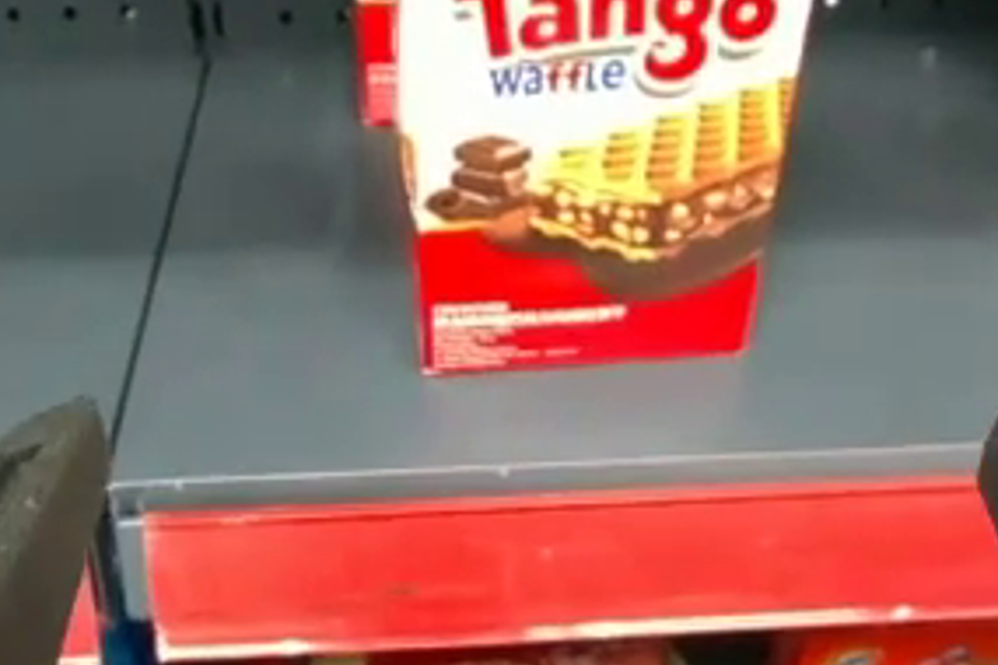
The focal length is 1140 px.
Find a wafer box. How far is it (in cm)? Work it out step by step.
Position in the image: (607, 89)
Edge pixels: (393, 110), (793, 110)
Size in pixels = 793 - 393 = 400 px
True size ≈ 10.0 cm
Distance from the camera = focal length * true size / size in pixels = 1140 * 10.0 / 400 = 28.5 cm
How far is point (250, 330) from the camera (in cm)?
34.5
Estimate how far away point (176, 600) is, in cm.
29.4
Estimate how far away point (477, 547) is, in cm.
29.8
